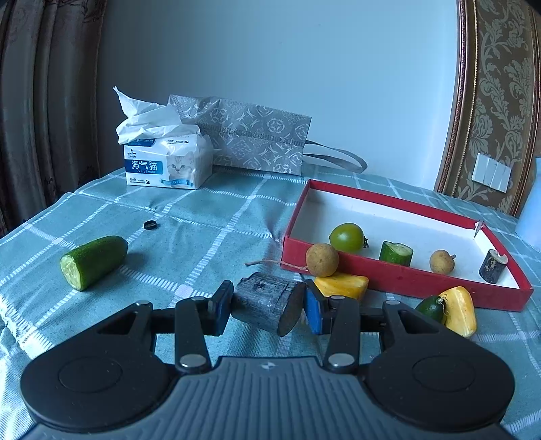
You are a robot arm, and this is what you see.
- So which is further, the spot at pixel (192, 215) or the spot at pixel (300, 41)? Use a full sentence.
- Of the spot at pixel (192, 215) and the spot at pixel (300, 41), the camera is farther from the spot at pixel (300, 41).
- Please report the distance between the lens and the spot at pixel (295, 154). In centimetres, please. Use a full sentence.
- The range from the camera to the spot at pixel (295, 154) is 46.4 cm.
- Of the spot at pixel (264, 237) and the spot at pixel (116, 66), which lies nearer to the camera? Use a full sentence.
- In the depth comparison of the spot at pixel (264, 237) and the spot at pixel (116, 66), the closer one is the spot at pixel (264, 237).
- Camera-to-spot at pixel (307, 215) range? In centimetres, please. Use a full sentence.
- The camera is separated from the spot at pixel (307, 215) by 33.1 cm.
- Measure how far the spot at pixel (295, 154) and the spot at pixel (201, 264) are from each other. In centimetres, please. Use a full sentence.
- Measured point to point, the spot at pixel (295, 154) and the spot at pixel (201, 264) are 31.5 cm apart.
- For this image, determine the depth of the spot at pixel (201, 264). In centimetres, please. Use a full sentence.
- From where the picture was taken, the spot at pixel (201, 264) is about 22.4 cm away.
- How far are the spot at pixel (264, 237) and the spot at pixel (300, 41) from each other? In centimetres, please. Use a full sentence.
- Measured in 3D, the distance from the spot at pixel (264, 237) to the spot at pixel (300, 41) is 64.9 cm.
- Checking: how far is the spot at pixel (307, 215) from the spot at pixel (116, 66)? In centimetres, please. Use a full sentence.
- Measured in 3D, the distance from the spot at pixel (307, 215) to the spot at pixel (116, 66) is 93.1 cm.
